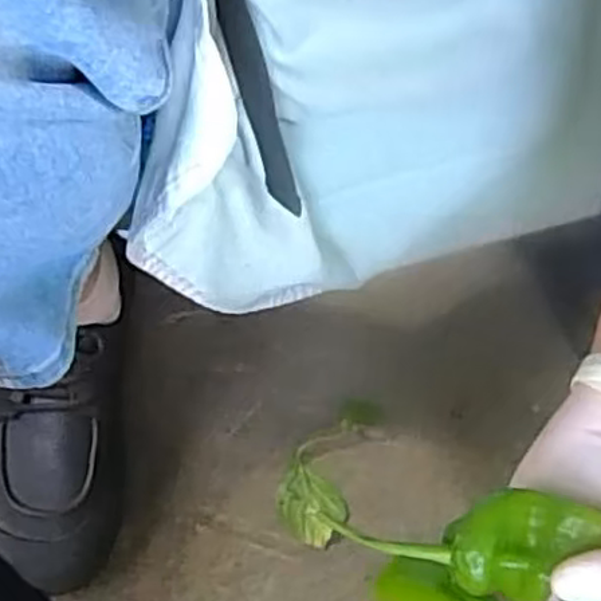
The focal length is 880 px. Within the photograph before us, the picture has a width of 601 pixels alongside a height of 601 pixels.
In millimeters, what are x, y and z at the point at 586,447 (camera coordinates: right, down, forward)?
(120, 63, 373)

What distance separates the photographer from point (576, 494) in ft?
1.205

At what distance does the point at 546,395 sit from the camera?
587 mm

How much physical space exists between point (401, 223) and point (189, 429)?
7.61 inches

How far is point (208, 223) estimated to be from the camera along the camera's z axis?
445 millimetres

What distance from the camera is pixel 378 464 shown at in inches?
22.31

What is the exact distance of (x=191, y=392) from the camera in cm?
59.8

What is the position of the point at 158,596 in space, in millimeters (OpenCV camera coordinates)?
(-86, 181, 515)

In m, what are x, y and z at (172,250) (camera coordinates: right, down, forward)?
(-0.067, -0.024, 0.459)

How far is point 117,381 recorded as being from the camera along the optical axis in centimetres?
54.9

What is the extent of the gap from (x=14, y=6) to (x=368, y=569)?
41.4cm

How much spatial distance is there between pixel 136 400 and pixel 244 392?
74 mm

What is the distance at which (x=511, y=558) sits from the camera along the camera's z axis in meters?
0.351

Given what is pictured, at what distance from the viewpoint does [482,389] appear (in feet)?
1.941

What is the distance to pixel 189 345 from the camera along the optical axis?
1.994ft
